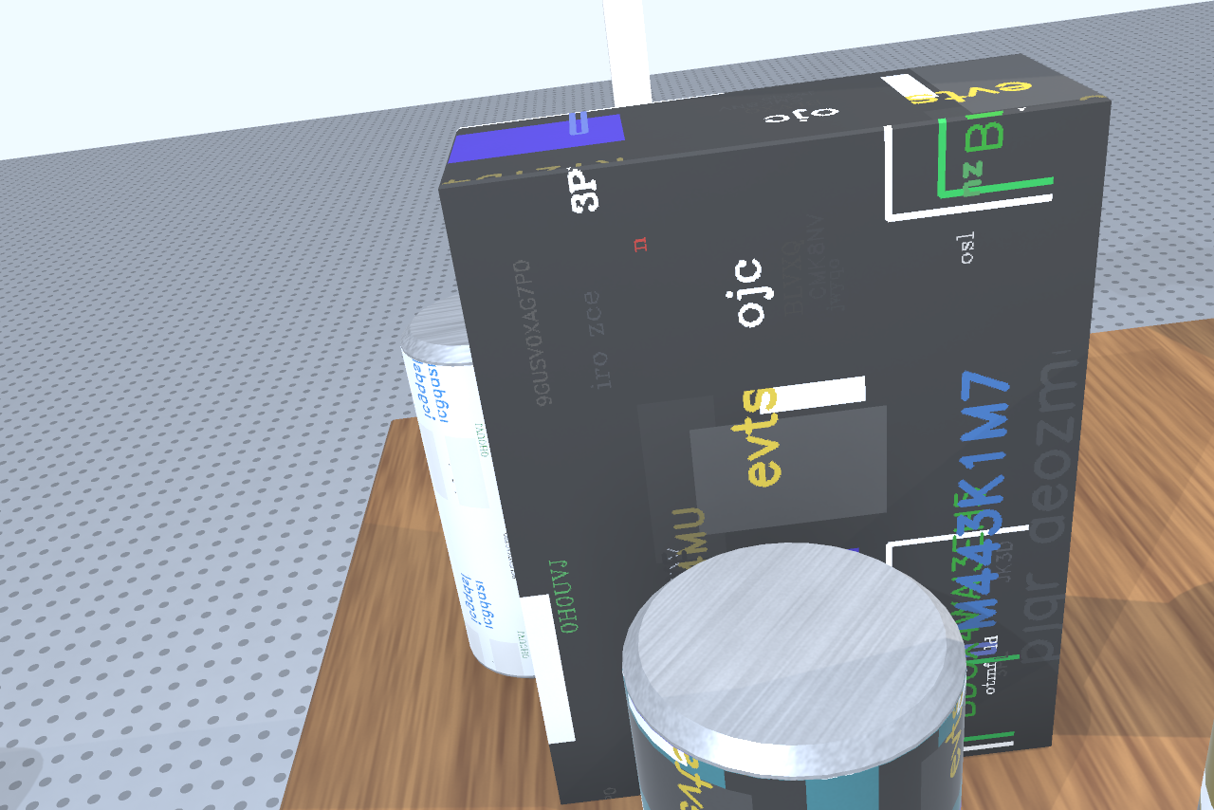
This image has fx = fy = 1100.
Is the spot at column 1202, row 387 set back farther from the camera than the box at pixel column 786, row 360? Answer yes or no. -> yes
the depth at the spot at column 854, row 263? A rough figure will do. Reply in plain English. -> I'd estimate 265 mm.
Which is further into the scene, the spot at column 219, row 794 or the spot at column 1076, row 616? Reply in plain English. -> The spot at column 219, row 794 sits farther back.
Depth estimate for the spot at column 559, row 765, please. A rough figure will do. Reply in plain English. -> Close to 338 mm.
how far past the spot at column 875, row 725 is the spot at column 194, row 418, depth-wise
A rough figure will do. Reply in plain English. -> It's 2089 mm deeper.
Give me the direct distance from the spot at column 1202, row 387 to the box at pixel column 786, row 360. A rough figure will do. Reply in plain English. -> Close to 339 mm.
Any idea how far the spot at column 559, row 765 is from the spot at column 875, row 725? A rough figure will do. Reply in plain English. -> Just about 149 mm.
